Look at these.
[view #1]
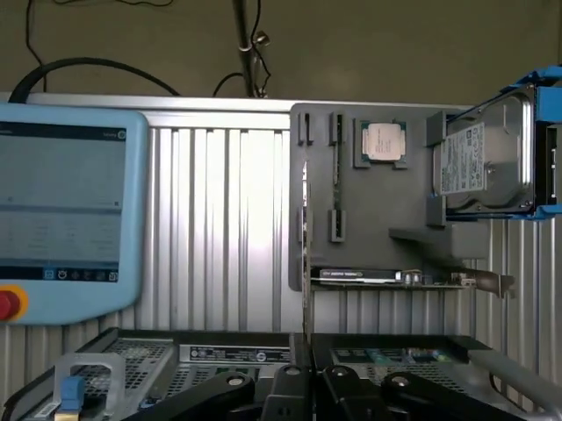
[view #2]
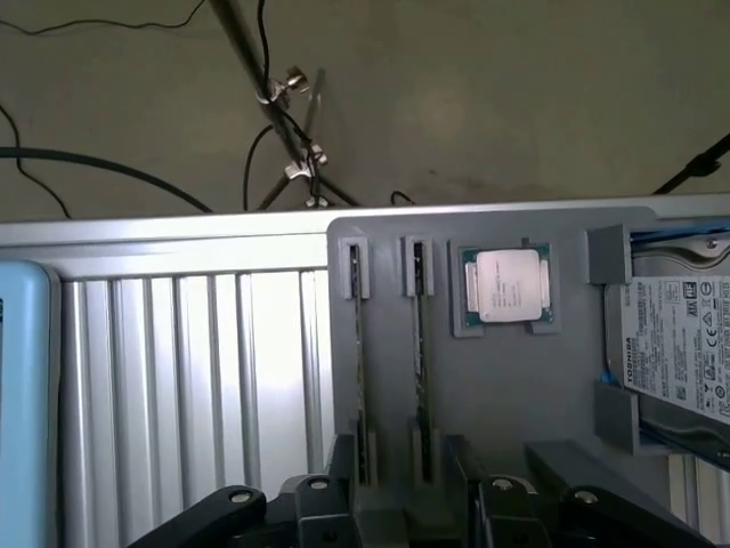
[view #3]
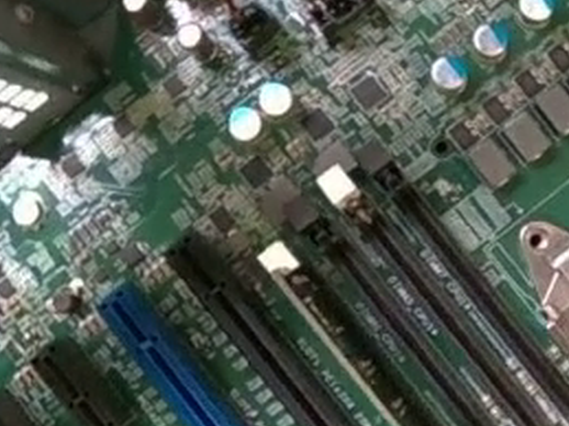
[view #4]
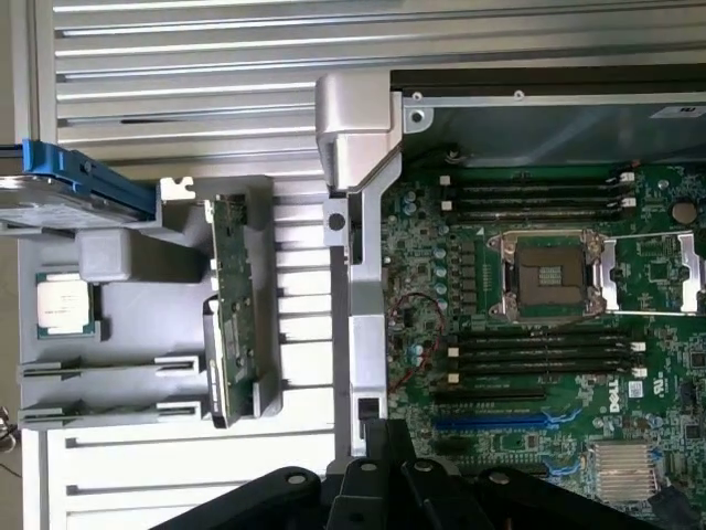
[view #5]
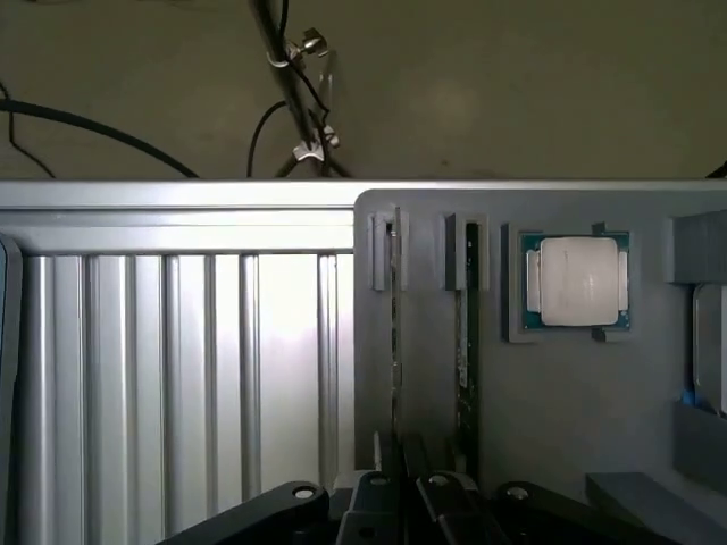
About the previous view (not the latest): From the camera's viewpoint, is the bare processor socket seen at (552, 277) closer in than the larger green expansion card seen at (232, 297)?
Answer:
No
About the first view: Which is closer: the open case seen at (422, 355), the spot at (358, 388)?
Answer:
The spot at (358, 388), by the look of it.
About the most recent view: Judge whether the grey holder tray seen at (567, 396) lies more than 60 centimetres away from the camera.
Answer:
No
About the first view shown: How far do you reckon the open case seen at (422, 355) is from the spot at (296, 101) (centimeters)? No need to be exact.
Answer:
Around 32 centimetres, point to point.
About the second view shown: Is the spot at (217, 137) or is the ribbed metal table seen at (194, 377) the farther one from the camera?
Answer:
I'd go with the spot at (217, 137).
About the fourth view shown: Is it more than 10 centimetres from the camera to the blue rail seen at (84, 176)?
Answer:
Yes
